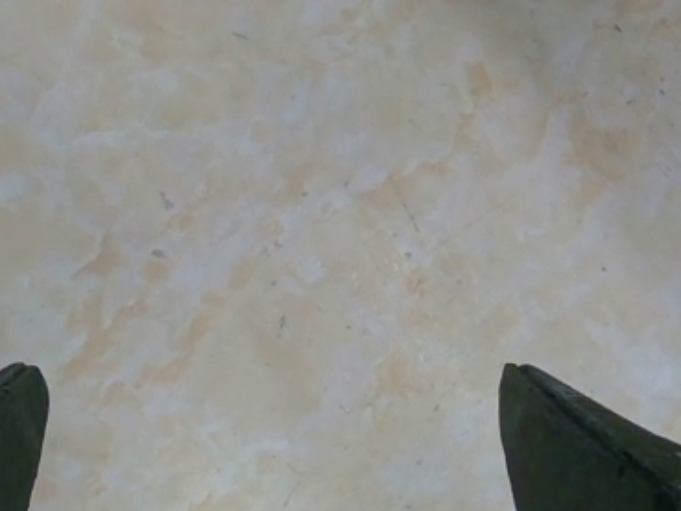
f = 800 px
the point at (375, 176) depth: 410 mm.
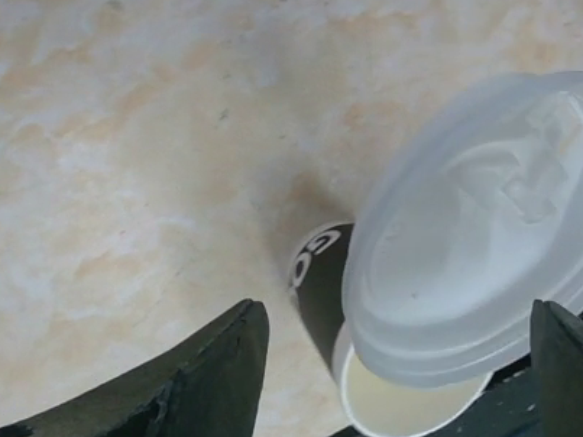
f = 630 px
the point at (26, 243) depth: 315 mm.
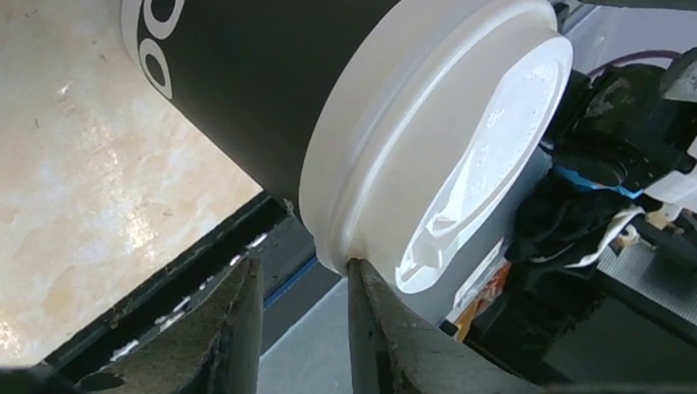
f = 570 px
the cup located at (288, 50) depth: 131 mm.
